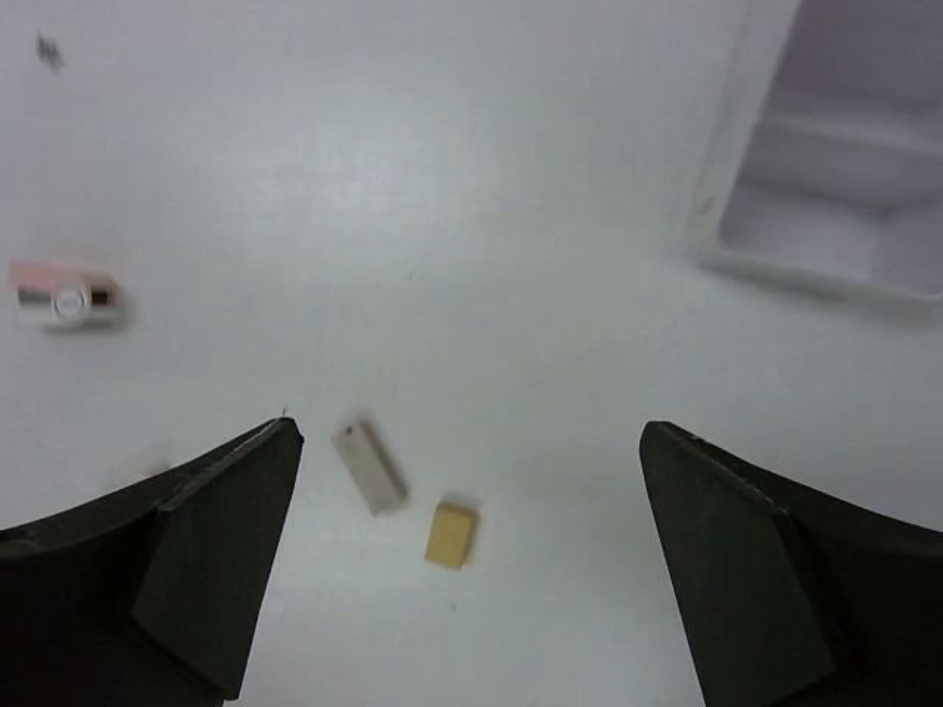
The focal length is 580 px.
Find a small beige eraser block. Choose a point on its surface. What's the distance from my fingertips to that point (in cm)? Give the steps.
Where the fingertips would meet: at (466, 432), depth ≈ 14.9 cm
Small beige eraser block: at (369, 464), depth ≈ 33.5 cm
Ahead = object depth − fingertip depth = 33.5 − 14.9 = 18.6 cm
Right of the fingertips ≈ -5.6 cm
Down from the fingertips ≈ 4.5 cm
Straight-line distance = √(ahead² + right² + down²) = √(18.6² + (-5.6)² + 4.5²) = 19.9 cm
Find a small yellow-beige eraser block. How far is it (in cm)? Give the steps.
Position in the image: (453, 523)
Edge pixels: (431, 530), (471, 541)
Size in pixels = √((471 − 431)² + (541 − 530)²) = 41 px
Real size ≈ 2.4 cm
Distance = focal length × real size / size in pixels = 580 × 2.4 / 41 = 34.0 cm
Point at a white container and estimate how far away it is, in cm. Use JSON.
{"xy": [819, 187], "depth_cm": 27.2}
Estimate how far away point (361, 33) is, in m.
0.312
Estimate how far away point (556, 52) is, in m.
0.296
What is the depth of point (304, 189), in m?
0.327
